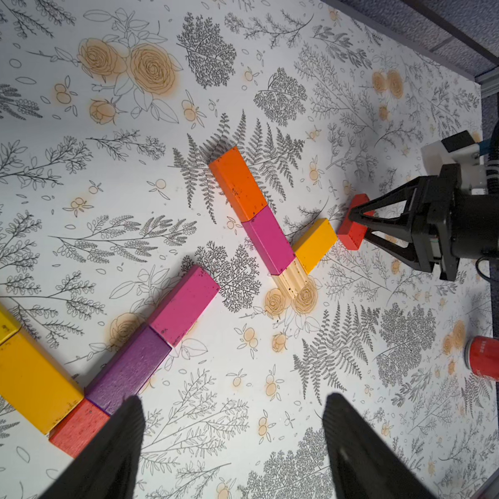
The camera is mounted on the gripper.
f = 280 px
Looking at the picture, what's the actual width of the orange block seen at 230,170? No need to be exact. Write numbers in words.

three centimetres

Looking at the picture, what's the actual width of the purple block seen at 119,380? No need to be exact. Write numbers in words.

three centimetres

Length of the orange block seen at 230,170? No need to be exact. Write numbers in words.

six centimetres

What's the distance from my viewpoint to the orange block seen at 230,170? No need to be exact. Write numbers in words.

twenty-six centimetres

